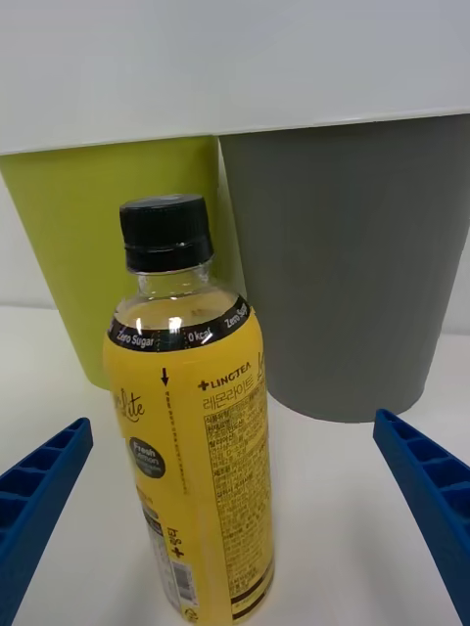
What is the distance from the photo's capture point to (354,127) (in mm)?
208

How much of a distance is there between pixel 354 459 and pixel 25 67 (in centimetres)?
53.9

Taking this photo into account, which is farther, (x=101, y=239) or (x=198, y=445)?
(x=101, y=239)

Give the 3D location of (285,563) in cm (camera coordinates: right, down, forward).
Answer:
(3.1, 14.3, 21.9)

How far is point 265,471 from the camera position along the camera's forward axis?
17.1 centimetres

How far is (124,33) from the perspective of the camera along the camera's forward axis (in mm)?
398

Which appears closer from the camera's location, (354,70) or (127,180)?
(127,180)

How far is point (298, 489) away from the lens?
266 mm

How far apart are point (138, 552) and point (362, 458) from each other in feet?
0.552

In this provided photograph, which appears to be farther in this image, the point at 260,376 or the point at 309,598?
the point at 309,598

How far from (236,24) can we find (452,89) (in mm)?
211

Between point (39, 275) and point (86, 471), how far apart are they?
1.278 feet

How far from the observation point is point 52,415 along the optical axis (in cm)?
36.1

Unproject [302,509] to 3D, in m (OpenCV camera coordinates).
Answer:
(0.047, 0.127, 0.251)

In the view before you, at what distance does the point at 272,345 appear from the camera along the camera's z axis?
32.5 cm

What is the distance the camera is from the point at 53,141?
1.559ft

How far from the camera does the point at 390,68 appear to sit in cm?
35.0
